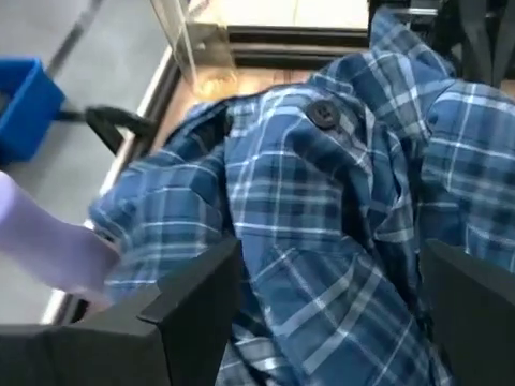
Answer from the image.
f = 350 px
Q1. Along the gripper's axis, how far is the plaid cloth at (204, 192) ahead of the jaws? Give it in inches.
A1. 5.1 inches.

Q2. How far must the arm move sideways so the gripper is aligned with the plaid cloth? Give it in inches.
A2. Left: 3.1 inches.

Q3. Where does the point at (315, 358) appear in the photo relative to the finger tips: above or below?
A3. Below.

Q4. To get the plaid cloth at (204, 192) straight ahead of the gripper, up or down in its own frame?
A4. Down.

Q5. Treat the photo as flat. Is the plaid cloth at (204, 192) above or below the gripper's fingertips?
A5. Above.

